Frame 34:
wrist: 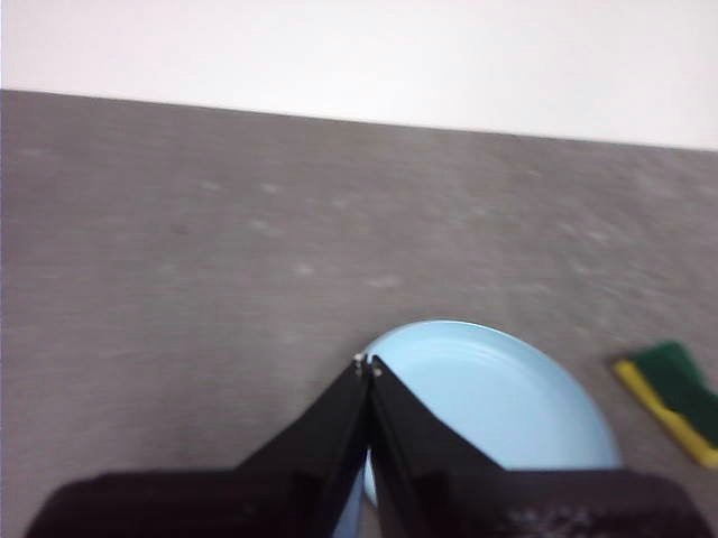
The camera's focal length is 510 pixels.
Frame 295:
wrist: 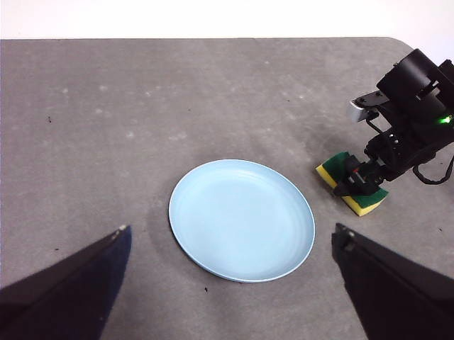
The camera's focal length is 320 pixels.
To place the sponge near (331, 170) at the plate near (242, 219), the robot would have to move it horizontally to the left in the image.
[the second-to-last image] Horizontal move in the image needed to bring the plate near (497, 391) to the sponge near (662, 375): right.
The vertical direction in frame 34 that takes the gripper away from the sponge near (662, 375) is up.
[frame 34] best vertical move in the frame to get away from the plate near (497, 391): up
